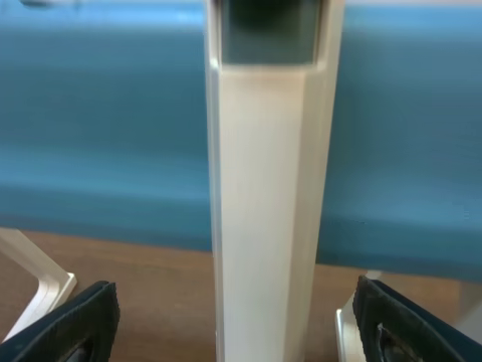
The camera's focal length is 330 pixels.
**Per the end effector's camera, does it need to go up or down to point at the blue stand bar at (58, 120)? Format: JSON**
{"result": "up"}

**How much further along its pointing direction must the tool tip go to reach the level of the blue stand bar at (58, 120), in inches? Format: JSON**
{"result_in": 1.1}

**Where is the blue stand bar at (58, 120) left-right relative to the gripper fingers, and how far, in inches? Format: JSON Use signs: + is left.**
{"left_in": 2.3}

